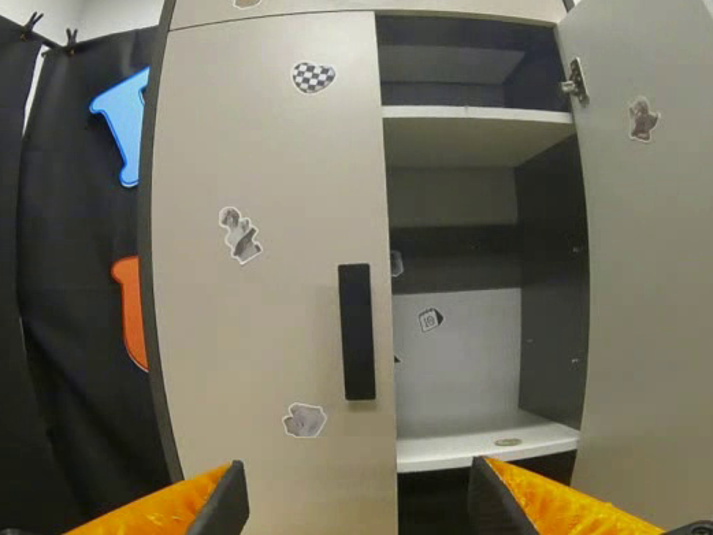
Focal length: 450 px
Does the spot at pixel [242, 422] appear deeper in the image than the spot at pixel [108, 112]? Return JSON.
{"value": false}
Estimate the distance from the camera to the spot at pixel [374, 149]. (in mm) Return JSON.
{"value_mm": 427}
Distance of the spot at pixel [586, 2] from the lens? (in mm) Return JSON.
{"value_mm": 337}
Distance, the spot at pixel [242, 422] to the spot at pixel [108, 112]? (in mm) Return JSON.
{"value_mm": 860}
